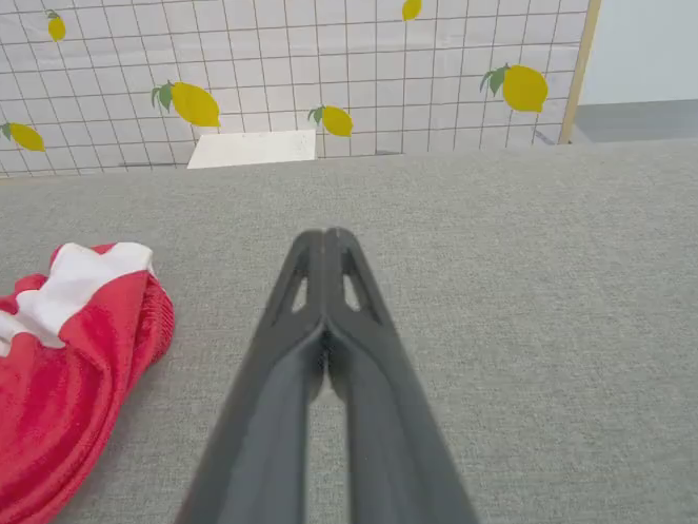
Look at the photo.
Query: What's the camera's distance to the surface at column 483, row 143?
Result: It's 0.959 m away.
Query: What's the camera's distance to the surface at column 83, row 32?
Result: It's 0.781 m away.
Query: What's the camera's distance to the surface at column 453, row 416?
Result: It's 0.244 m away.
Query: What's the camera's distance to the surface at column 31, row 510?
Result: It's 0.194 m away.
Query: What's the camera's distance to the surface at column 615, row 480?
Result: It's 0.224 m away.
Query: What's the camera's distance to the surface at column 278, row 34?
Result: It's 0.807 m away.
